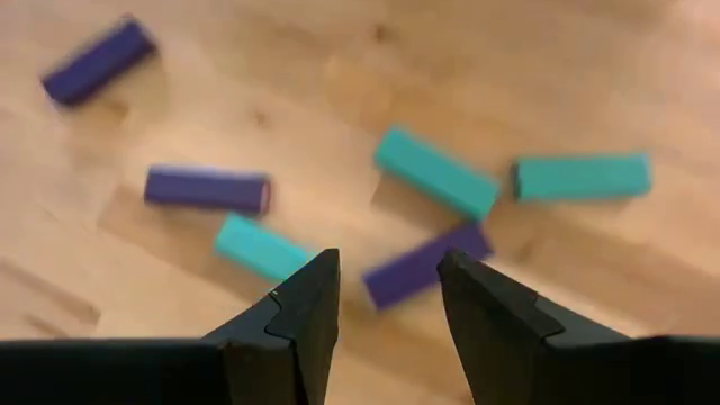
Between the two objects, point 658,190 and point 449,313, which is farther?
point 658,190

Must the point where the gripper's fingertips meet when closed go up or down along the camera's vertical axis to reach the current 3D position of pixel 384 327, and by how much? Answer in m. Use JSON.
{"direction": "down", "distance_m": 0.059}

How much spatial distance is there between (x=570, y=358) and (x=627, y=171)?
22.7 cm

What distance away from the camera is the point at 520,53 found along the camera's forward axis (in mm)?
259

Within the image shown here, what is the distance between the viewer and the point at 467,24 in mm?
264

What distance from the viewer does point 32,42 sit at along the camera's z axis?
275mm

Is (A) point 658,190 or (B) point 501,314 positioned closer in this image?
(B) point 501,314

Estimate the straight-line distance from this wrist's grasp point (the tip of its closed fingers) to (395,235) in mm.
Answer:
127

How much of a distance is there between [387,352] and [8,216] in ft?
0.907

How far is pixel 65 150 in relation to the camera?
25.8 centimetres

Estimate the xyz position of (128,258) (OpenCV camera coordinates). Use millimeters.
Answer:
(-156, 36, 242)

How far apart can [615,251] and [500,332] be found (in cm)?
20.6

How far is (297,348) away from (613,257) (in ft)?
0.788

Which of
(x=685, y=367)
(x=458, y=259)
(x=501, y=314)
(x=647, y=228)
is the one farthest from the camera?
(x=647, y=228)

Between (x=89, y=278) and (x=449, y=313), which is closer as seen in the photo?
(x=449, y=313)

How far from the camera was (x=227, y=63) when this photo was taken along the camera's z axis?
264 millimetres

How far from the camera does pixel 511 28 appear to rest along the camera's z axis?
0.863 feet

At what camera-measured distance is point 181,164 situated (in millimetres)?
252

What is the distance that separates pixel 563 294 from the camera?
0.225 meters

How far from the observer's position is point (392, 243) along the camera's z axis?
0.235m

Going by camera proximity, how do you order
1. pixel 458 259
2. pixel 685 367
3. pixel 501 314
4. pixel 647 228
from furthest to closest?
pixel 647 228 → pixel 458 259 → pixel 501 314 → pixel 685 367

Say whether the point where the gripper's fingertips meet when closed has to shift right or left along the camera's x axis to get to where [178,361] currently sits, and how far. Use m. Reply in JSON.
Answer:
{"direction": "left", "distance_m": 0.028}

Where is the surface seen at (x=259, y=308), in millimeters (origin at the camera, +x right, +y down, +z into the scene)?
(-19, 19, 68)

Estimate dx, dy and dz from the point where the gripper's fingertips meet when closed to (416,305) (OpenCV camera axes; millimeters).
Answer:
(25, 46, 122)

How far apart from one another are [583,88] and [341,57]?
17.1cm

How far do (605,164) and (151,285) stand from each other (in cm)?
30.3

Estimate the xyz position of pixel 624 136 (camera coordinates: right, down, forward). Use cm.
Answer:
(17.7, -4.5, 24.3)
